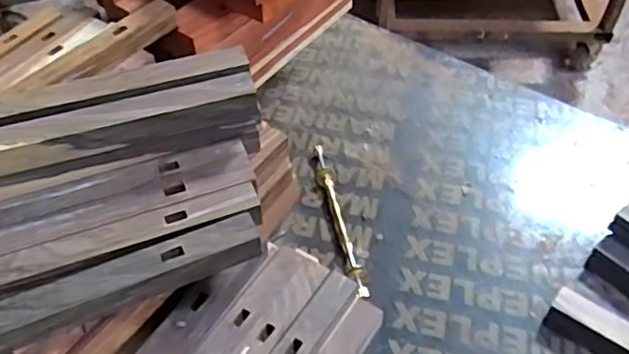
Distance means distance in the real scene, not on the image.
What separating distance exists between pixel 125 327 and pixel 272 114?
41.6 cm

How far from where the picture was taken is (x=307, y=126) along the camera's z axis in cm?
86.0

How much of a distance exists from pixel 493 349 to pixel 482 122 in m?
0.333

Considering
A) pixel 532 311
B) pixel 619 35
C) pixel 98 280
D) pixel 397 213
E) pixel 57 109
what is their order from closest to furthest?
pixel 98 280 → pixel 57 109 → pixel 532 311 → pixel 397 213 → pixel 619 35

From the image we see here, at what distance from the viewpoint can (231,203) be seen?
1.789ft

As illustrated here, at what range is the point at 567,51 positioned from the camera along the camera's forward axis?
2027 millimetres

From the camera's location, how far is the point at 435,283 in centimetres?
69.7

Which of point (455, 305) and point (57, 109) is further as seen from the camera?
point (455, 305)

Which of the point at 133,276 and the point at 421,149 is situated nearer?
the point at 133,276

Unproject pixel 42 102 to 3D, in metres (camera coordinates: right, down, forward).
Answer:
(-0.252, -0.070, 0.551)

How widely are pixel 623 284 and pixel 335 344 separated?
1.075 feet

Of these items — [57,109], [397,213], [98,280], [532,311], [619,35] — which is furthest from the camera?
[619,35]

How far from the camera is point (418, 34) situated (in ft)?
6.212

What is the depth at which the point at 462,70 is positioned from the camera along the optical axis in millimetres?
928

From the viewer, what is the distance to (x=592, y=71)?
2029mm

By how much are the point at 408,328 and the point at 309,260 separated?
130 mm

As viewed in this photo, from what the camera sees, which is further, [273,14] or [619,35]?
[619,35]

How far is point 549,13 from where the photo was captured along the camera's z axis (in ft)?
7.456

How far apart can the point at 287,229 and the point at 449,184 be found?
21.8cm

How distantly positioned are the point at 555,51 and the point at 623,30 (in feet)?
0.974

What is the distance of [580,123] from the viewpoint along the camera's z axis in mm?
859

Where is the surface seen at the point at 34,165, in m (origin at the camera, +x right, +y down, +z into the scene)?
(-0.256, -0.011, 0.541)

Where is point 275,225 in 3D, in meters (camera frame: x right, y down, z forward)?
(-0.048, 0.059, 0.735)
